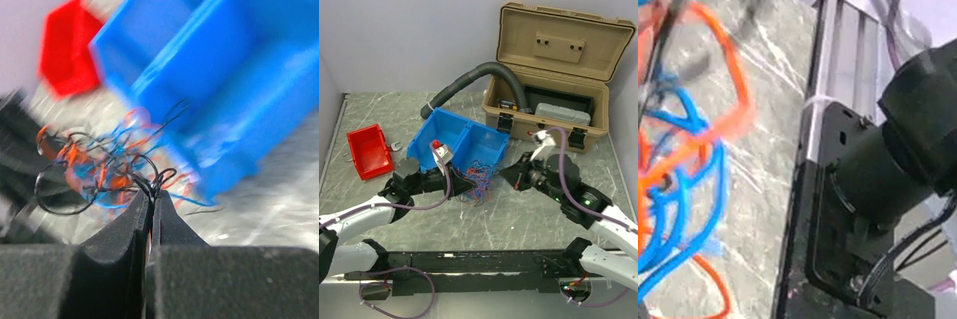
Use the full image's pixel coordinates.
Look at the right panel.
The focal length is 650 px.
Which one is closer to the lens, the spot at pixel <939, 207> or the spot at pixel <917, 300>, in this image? The spot at pixel <917, 300>
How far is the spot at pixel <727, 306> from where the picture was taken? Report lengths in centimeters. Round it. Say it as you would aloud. Thirty-nine centimetres
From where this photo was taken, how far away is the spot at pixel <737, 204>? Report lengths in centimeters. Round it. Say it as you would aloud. Forty-six centimetres
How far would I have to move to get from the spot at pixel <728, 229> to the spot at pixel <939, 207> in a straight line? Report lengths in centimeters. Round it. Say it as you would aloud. Twenty-three centimetres
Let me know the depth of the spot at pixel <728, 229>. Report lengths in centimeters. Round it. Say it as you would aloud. Forty-four centimetres
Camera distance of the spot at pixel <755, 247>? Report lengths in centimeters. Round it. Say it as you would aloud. Forty-four centimetres
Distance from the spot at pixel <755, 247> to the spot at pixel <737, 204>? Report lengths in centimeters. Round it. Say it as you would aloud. Three centimetres
